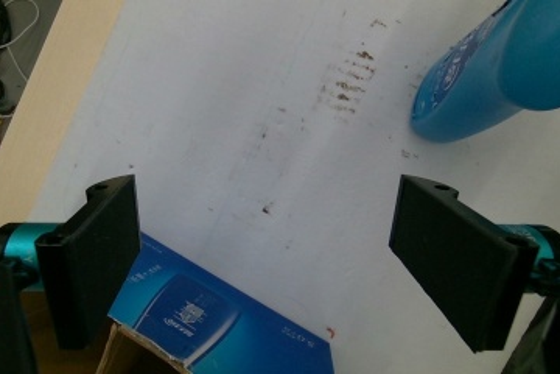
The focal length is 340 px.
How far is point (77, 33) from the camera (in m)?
0.41
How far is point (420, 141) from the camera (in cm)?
32.1
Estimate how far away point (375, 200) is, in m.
0.33
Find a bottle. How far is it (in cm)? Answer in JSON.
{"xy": [498, 75], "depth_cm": 17.8}
